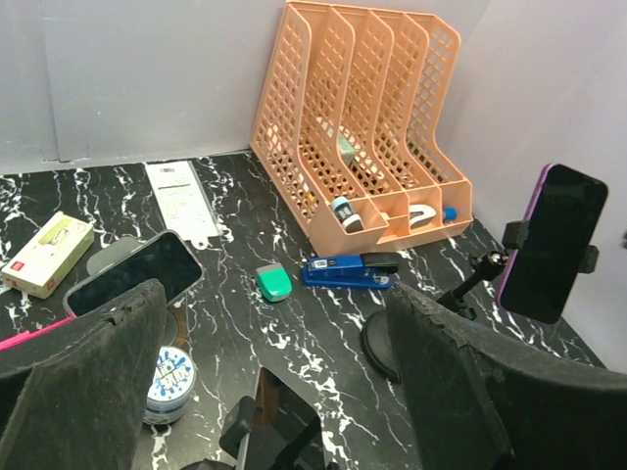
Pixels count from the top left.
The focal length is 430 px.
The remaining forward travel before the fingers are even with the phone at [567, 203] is 0.193m.
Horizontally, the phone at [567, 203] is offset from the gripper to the right.
